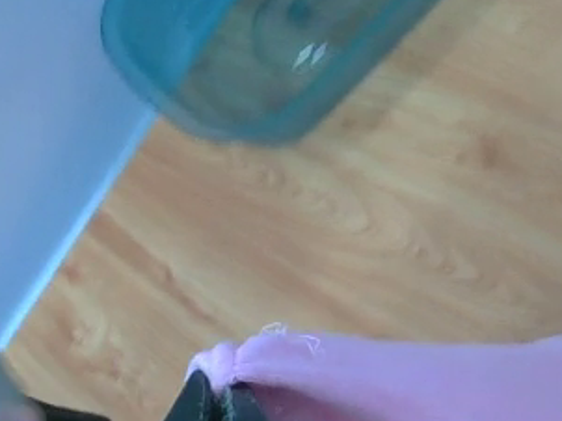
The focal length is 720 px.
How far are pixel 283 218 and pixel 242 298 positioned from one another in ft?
0.231

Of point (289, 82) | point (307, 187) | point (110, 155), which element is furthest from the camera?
point (110, 155)

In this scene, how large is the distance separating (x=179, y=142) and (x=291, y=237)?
0.497 feet

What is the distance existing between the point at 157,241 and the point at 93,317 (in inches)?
3.45

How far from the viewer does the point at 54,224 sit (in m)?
0.677

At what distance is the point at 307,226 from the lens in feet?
1.834

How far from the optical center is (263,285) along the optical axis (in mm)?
557

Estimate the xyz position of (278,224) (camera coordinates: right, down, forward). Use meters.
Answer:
(-0.003, 0.012, 0.571)

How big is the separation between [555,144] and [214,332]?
27.9 cm

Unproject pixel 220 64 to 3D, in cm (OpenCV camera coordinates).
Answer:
(-5.5, -12.9, 65.6)

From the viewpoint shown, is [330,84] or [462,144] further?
[330,84]

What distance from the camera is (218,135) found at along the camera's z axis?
578 millimetres

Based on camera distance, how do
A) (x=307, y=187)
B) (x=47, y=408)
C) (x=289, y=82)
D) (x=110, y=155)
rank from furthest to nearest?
1. (x=110, y=155)
2. (x=289, y=82)
3. (x=307, y=187)
4. (x=47, y=408)

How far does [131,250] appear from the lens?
2.048ft

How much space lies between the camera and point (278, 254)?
561 mm

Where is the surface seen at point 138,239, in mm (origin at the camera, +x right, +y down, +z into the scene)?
(-125, 25, 625)

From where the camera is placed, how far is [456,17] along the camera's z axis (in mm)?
572

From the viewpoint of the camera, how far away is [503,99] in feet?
1.742

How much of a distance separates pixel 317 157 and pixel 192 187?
0.114m

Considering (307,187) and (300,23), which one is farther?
(300,23)

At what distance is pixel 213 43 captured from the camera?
0.669m

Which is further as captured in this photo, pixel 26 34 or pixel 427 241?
pixel 26 34

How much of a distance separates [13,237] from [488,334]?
440 millimetres
